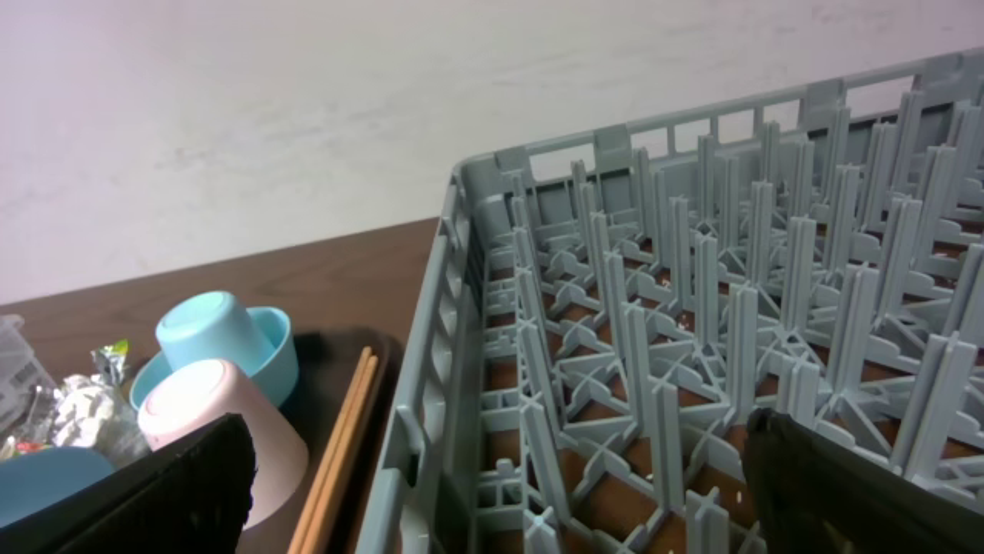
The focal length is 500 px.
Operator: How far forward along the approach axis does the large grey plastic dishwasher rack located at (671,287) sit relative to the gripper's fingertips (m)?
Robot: 0.269 m
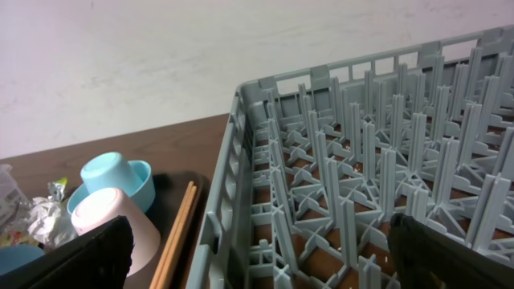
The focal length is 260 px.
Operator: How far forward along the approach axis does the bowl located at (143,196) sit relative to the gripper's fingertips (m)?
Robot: 0.219 m
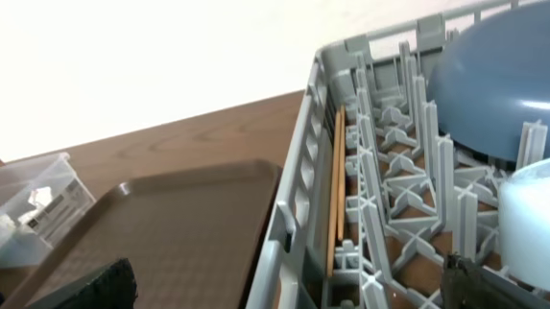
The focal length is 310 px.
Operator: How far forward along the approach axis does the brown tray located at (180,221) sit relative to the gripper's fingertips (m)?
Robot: 0.257 m
